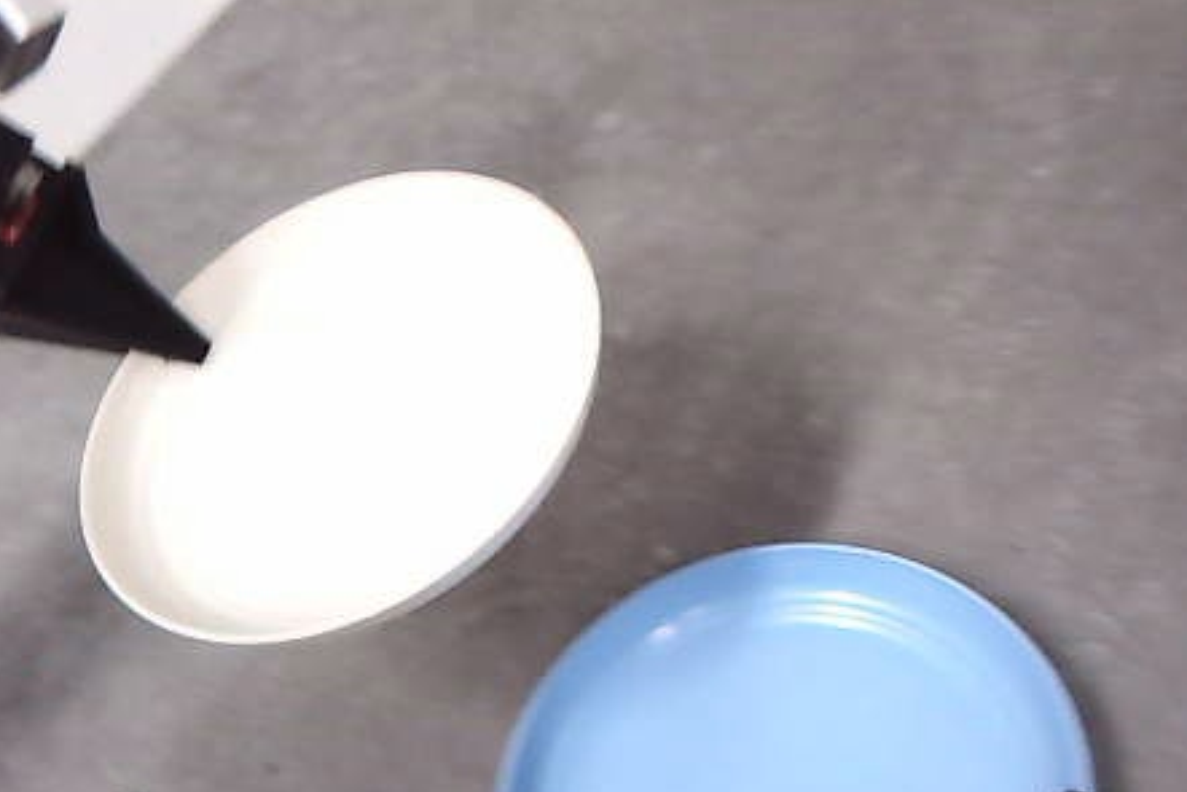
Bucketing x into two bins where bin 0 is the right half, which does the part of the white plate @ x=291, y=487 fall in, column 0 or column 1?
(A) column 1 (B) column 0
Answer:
(A) column 1
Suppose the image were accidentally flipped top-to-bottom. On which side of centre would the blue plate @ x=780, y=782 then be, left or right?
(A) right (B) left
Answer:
(A) right
